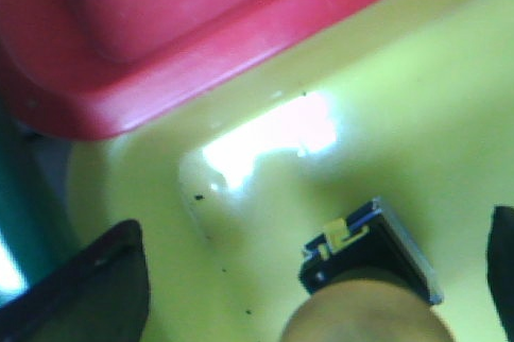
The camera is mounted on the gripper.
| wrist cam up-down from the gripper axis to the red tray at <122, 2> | Up 0.042m. |
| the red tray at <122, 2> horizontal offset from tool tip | Left 0.069m. |
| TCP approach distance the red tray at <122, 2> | 0.090m. |
